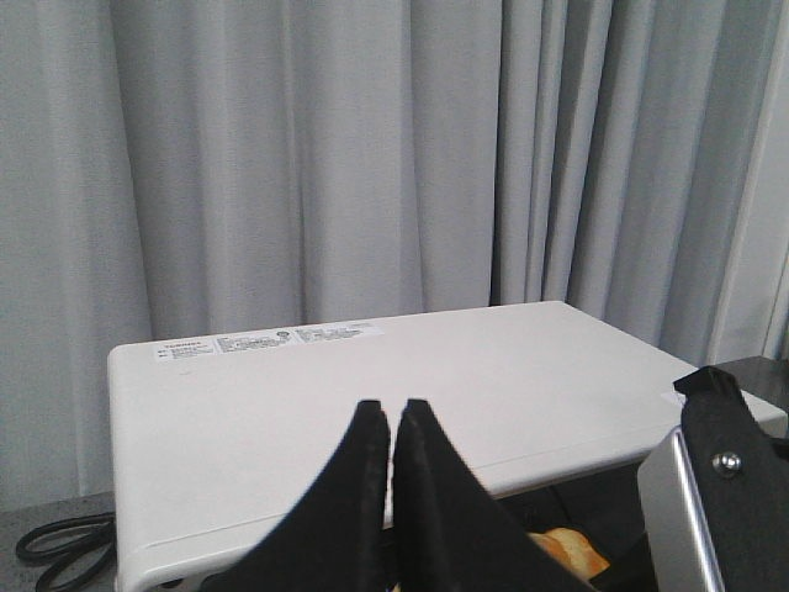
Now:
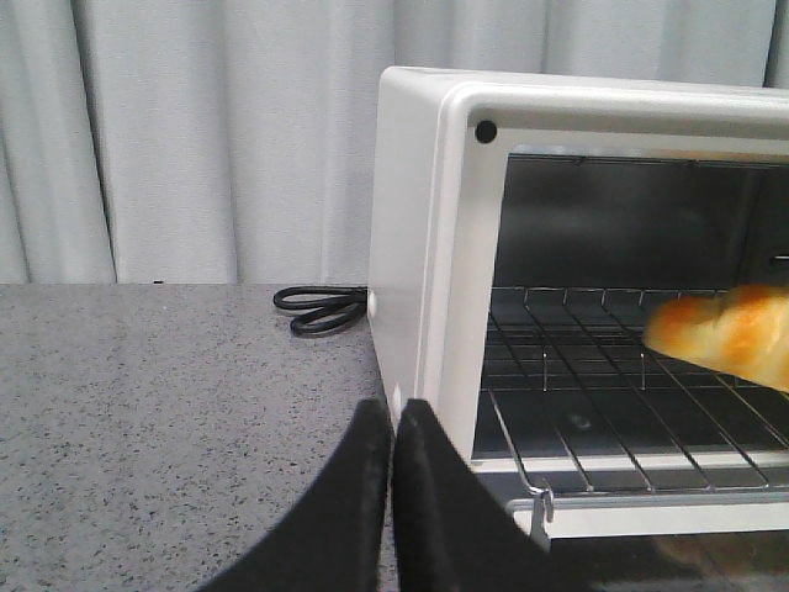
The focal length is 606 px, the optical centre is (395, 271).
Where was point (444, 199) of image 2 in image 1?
out of view
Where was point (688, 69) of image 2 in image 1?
[431, 243]
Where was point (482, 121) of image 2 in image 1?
[163, 584]
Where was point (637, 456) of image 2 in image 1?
out of view
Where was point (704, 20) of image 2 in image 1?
[439, 202]
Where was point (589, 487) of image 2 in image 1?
out of view
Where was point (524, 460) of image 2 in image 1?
out of view
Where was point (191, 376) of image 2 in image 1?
out of view
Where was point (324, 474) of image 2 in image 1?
on the gripper
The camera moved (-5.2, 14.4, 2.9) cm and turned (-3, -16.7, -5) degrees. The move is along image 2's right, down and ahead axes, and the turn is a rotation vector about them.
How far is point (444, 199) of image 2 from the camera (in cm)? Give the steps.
Match in image 1: out of view, so can't triangulate
Depth by eye ≈ 21.7 cm
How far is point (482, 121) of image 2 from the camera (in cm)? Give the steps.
Match in image 1: (163, 584)
Lens distortion: small
With the camera's turn undone = (163, 584) rotated by (3, 16.7, 5) degrees = (331, 513)
Parallax in y = 513 - 121 = 392 px
Pixels from centre = 513 - 271 = 242 px
Depth = (focal length * move down - pixels from centre * move ahead) / parallax = (606 * 14.4 - 242 * 2.9) / 392 = (8726.4 - 701.8) / 392 = 8024.6 / 392 = 20.5 cm
